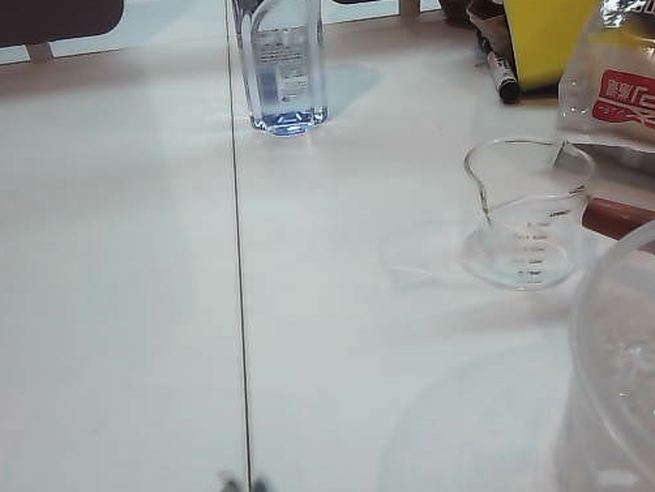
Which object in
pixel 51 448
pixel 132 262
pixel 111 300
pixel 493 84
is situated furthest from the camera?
pixel 493 84

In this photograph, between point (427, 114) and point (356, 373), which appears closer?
point (356, 373)

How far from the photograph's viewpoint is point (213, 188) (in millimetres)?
398

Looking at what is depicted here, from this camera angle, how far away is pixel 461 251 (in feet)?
1.070

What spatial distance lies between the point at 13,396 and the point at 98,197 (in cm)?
17.0

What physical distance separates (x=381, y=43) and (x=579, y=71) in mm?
265

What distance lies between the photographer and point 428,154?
41.4 cm

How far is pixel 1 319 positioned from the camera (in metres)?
0.305

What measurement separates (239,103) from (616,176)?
0.296 metres

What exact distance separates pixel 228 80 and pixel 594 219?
14.90 inches

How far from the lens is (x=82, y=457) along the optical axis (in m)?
0.234

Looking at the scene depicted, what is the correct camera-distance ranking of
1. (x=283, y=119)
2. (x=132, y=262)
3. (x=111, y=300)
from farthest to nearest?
(x=283, y=119) → (x=132, y=262) → (x=111, y=300)

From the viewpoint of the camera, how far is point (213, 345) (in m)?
0.280

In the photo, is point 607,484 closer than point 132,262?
Yes

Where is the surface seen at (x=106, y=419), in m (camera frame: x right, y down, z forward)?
(-0.094, 0.074, 0.249)

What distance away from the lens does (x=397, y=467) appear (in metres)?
0.223

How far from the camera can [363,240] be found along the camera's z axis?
34.0 cm

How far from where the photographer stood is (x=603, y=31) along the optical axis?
36.5 centimetres

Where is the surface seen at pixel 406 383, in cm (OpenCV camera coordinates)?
(3.4, 5.9, 25.5)

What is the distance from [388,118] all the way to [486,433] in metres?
0.291

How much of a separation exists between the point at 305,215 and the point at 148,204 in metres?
0.108

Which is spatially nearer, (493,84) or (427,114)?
(427,114)

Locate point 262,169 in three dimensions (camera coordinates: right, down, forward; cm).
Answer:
(-4.5, -5.4, 41.5)
